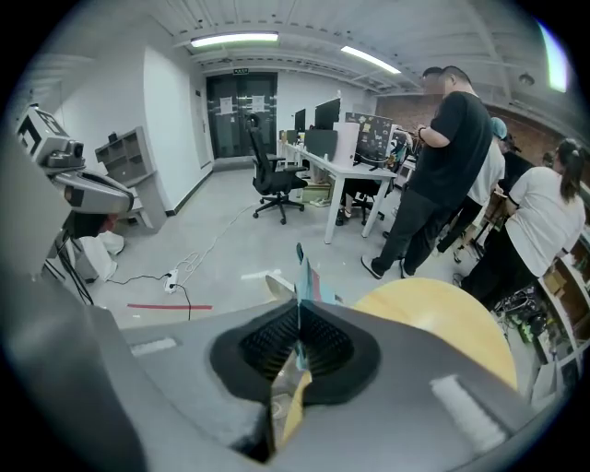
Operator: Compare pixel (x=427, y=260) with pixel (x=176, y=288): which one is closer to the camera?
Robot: It looks like pixel (x=176, y=288) is nearer.
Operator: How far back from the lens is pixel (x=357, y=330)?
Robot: It's about 0.2 feet away.
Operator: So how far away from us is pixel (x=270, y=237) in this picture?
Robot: That's 4.8 feet.
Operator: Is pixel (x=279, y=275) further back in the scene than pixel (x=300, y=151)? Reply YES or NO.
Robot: NO
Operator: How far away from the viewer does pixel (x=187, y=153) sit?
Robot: Its depth is about 6.6 feet.
